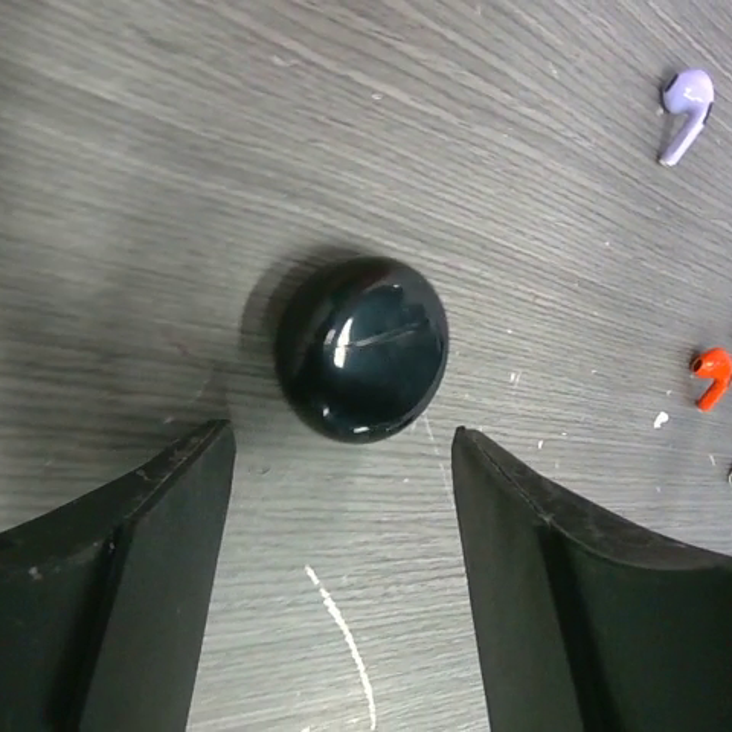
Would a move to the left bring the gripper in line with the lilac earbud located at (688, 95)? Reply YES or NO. NO.
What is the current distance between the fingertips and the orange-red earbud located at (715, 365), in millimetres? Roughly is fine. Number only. 204
